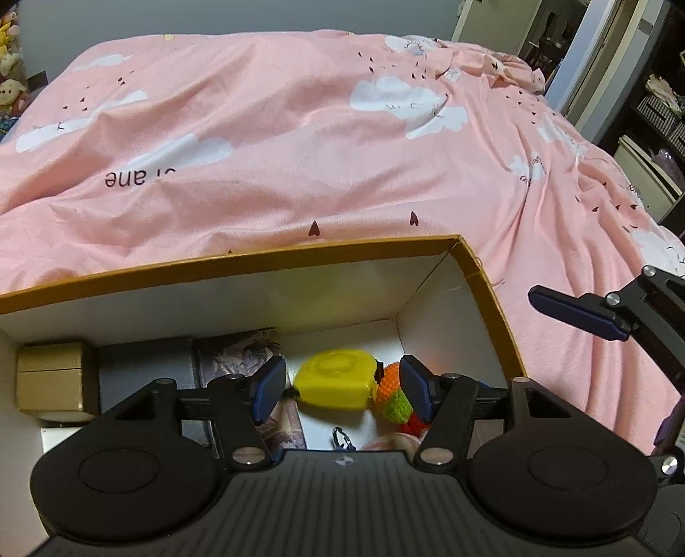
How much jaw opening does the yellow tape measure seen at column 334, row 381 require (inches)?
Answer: about 2.2 in
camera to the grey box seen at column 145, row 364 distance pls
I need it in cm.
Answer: about 17.1 cm
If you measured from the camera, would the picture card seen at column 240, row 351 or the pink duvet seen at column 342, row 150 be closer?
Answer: the picture card
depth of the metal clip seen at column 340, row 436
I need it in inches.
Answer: about 8.2 in
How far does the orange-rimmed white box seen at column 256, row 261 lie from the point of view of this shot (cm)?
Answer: about 14.2 cm
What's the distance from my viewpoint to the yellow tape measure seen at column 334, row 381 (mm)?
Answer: about 194 mm
